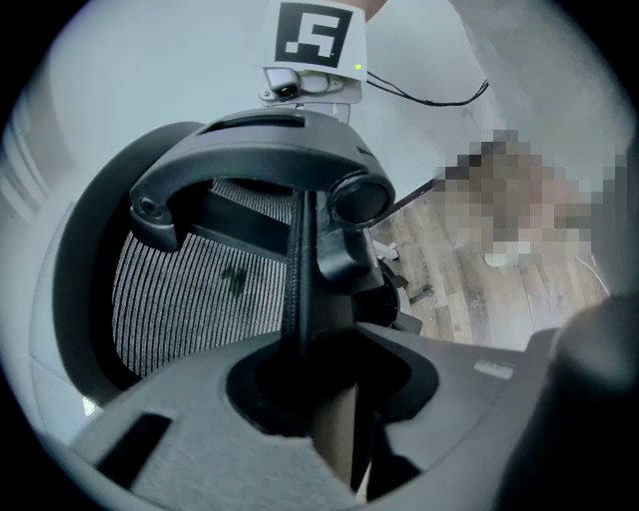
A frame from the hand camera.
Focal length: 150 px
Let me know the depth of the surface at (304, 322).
approx. 72 mm
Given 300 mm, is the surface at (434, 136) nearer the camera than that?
no
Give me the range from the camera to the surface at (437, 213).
approx. 889 mm
